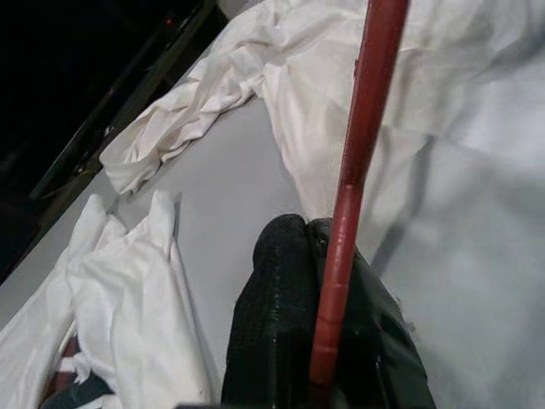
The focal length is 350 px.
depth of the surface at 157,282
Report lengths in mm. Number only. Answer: 271
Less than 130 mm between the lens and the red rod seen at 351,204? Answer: yep
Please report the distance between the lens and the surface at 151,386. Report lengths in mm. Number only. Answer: 197
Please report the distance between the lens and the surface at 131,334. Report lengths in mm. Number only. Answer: 237
